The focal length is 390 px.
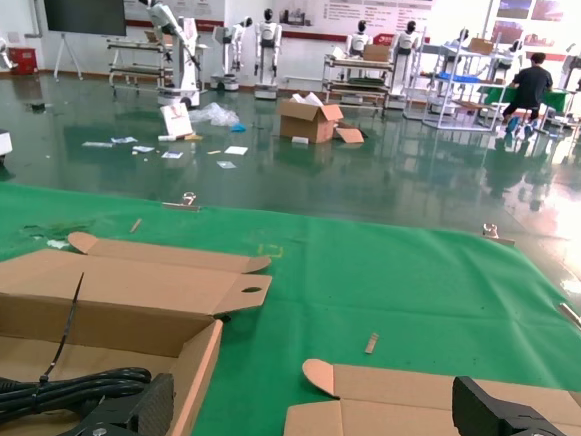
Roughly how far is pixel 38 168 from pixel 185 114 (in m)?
1.454

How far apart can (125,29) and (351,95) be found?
3.500m

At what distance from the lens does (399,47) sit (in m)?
5.234

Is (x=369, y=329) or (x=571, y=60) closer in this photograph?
(x=369, y=329)

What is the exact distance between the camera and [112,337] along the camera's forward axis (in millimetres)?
404

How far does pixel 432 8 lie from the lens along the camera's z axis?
17.415ft

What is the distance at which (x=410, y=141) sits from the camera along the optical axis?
4607 millimetres

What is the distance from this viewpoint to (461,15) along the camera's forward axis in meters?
5.262

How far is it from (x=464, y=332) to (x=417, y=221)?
7.919ft

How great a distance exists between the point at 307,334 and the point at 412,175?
343.3 centimetres

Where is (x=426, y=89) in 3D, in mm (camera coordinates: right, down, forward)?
(1873, -1770, 5372)

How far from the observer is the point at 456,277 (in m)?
0.589

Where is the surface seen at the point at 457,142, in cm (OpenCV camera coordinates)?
(202.1, -91.4, 472.4)

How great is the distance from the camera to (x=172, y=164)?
10.960 feet

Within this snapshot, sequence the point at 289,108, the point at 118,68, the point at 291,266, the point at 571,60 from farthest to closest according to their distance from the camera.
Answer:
the point at 118,68, the point at 571,60, the point at 289,108, the point at 291,266

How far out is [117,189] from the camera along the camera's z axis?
2.804 m

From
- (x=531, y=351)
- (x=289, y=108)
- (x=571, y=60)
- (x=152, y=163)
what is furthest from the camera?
(x=571, y=60)

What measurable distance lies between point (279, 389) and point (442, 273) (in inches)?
13.19

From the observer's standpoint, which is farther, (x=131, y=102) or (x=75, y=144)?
(x=131, y=102)

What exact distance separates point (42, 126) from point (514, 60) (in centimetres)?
552.5

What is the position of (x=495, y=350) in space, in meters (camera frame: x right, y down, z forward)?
(0.235, 0.152, 0.446)

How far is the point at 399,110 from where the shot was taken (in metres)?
5.593

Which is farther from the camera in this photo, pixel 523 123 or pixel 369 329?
pixel 523 123
